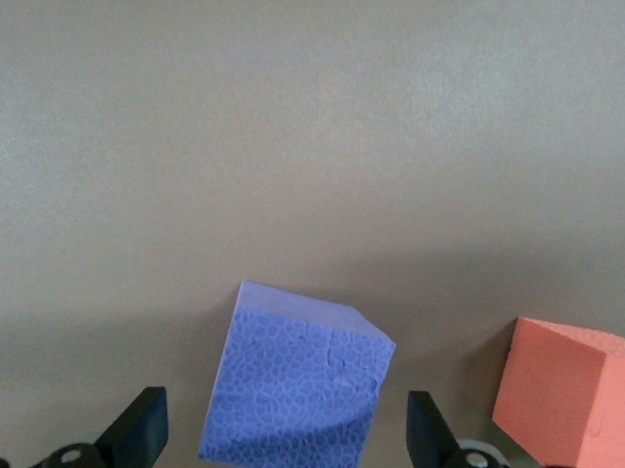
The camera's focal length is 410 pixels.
(1) To pass between the orange block @ (568, 404) and the purple block @ (295, 380) without going around either, which side of the purple block @ (295, 380) should the fingers skim past, right or left?
Solution: Right
(2) If I poke the left side of the orange block @ (568, 404), as seen in the image, does it move closer to the purple block @ (295, 380)?
Solution: No
